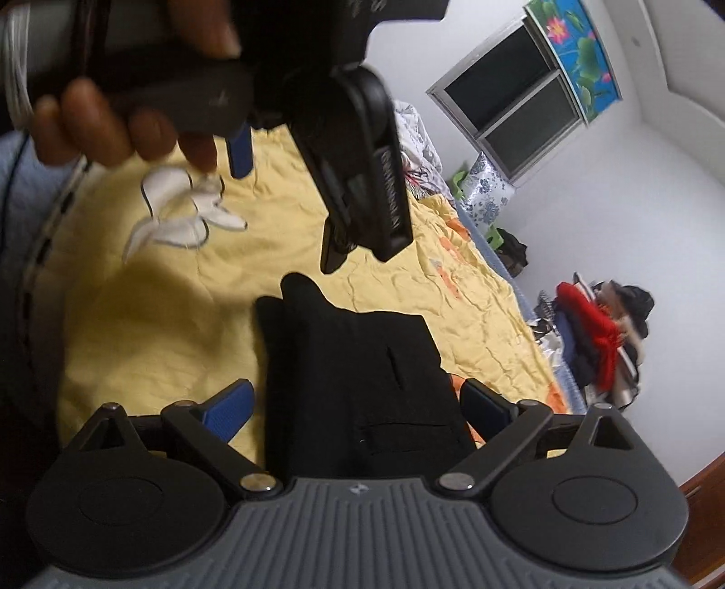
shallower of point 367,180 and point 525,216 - Point 367,180.
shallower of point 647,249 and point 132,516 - Point 132,516.
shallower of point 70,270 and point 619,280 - Point 70,270.
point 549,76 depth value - 1.94 m.
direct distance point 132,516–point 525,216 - 3.28 m.
